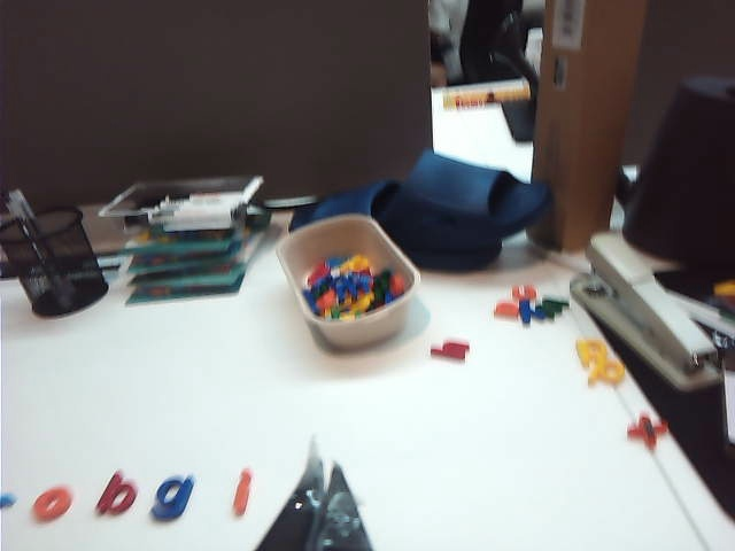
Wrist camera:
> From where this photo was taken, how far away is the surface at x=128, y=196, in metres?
0.655 m
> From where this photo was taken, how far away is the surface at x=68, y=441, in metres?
0.421 m
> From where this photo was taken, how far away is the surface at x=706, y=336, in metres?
0.392 m
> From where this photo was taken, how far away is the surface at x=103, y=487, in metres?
0.378 m
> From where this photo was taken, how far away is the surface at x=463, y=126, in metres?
1.075 m
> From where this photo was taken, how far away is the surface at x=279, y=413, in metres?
0.422 m
